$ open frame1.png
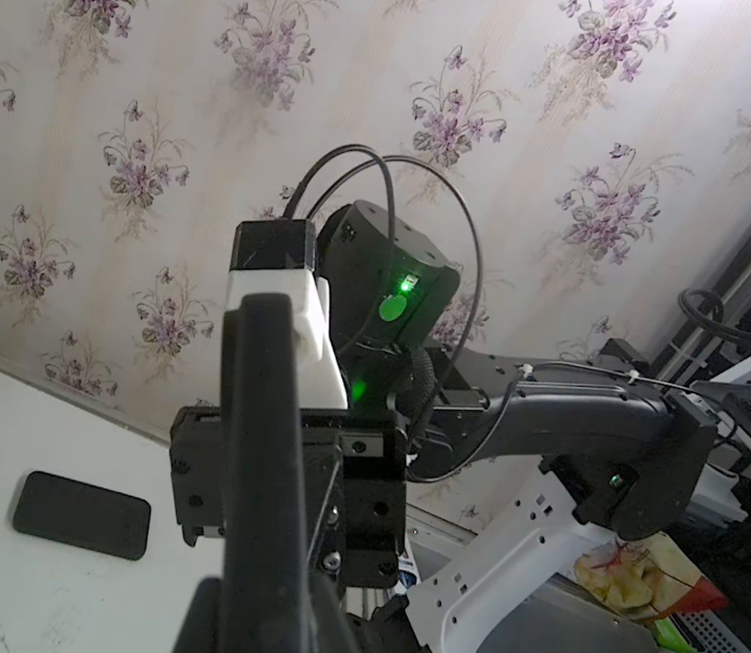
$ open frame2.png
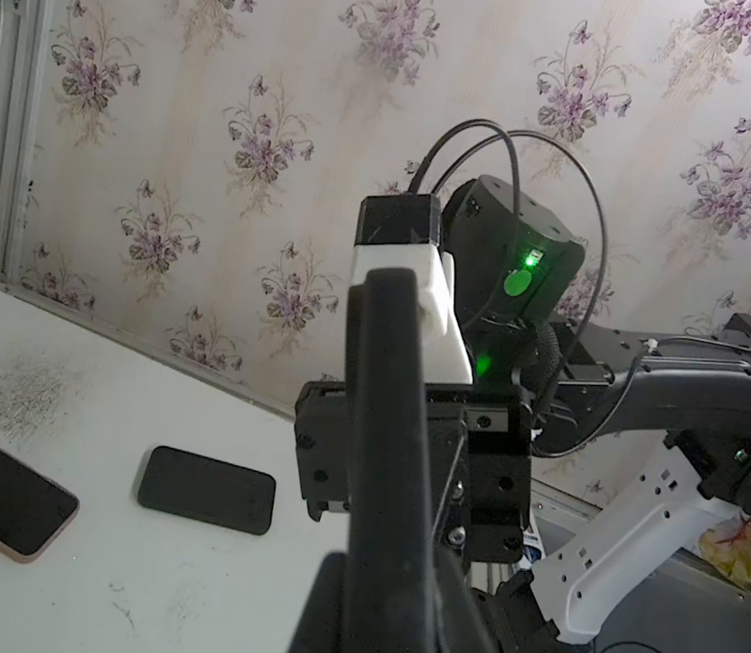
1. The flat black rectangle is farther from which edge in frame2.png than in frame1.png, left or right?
Left
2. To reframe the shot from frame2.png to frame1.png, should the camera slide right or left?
Right
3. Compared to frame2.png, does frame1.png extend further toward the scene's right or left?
Right
